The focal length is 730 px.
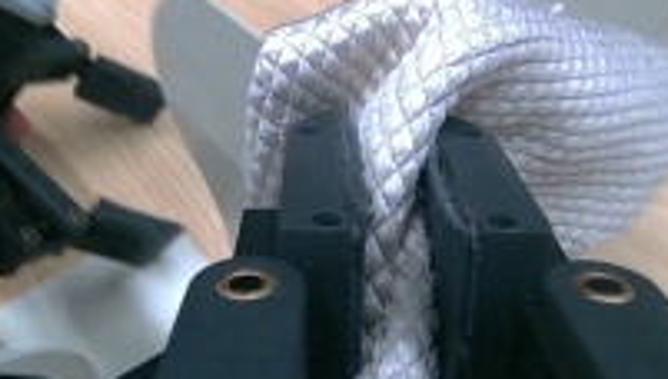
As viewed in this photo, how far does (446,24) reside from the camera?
0.107 metres

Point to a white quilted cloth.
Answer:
[553, 101]

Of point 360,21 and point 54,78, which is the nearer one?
point 360,21

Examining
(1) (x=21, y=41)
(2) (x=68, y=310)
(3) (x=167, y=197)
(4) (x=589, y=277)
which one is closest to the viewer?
(4) (x=589, y=277)

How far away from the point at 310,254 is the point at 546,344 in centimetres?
2.5

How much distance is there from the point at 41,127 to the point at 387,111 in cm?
29.4

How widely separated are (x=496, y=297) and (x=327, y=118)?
0.134 feet

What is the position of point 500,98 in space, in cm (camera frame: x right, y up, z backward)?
(2.6, 1.4, -11.3)

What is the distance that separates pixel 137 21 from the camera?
40.2 centimetres

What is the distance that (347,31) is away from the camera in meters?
0.108

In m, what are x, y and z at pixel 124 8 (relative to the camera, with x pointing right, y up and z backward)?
(-0.120, 0.104, -0.409)

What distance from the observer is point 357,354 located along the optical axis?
3.27 inches

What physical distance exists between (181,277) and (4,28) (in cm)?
12.1

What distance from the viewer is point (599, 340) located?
0.064 m

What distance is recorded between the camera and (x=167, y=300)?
29.1cm

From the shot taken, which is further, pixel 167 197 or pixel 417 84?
pixel 167 197

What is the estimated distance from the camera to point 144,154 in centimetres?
34.0

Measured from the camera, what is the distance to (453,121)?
0.108 meters
